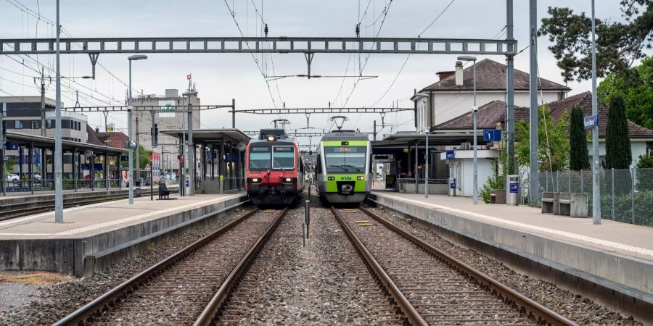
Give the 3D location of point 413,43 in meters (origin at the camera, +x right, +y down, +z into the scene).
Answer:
(3.14, -4.29, 25.77)

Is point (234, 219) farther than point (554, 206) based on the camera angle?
Yes

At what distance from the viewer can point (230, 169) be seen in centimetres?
5122

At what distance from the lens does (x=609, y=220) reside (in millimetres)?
19344

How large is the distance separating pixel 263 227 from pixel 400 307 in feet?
49.9

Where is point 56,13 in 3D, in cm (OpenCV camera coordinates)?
(-690, -383, 1834)

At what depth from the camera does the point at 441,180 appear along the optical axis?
49281 millimetres

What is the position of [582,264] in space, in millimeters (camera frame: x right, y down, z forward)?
(3853, 1525, 10797)

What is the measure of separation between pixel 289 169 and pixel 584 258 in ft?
76.7

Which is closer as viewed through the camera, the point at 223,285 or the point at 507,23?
the point at 223,285

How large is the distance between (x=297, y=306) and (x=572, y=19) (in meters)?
22.3

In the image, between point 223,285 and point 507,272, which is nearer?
point 223,285

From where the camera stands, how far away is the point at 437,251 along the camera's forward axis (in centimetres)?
1538

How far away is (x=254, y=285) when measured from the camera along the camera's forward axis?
11531 millimetres

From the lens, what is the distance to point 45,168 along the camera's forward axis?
47875 millimetres

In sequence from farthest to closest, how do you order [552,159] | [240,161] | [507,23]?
[240,161] > [552,159] > [507,23]

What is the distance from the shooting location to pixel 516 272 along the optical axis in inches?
520

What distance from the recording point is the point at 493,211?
24.2 m

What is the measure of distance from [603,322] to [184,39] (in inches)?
768

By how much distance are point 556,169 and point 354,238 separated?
1765 cm

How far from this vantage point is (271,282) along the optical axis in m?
11.9

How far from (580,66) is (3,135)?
82.0 ft

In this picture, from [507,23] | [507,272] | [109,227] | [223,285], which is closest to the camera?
[223,285]
